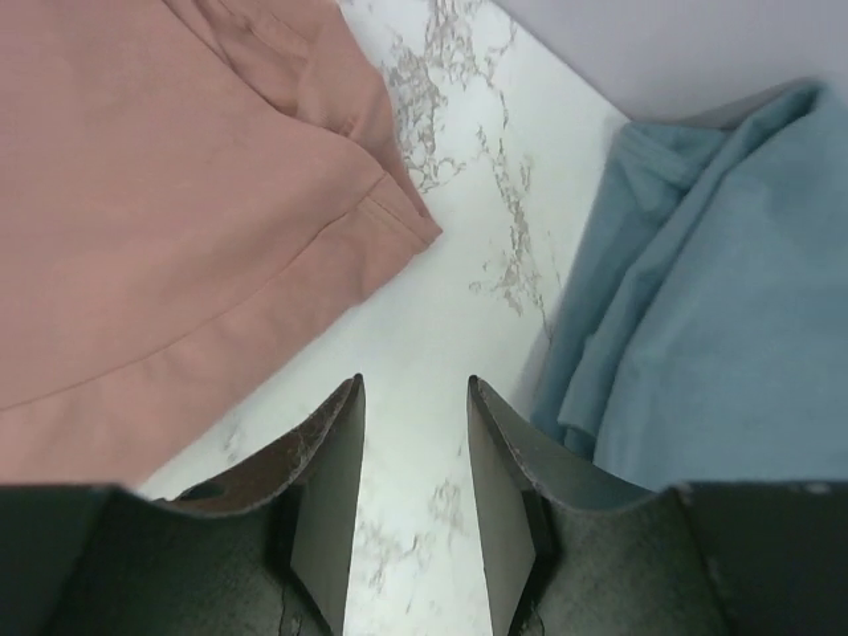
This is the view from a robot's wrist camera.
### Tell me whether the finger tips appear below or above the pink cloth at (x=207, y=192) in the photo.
below

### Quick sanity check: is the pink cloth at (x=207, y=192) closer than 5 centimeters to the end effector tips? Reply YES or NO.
NO

